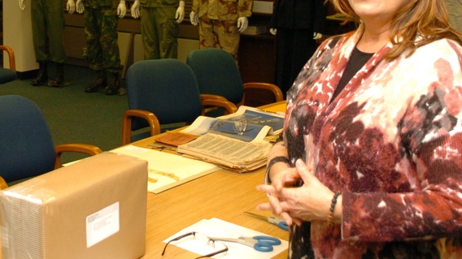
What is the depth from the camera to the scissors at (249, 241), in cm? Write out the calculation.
Edge pixels: (209, 241), (281, 241)
Real span across the view: about 19.6 cm
Apparent span = 281 - 209 = 72 px
Focal length: about 650 px
Distance = focal length * real span / apparent span = 650 * 19.6 / 72 = 176.9 cm
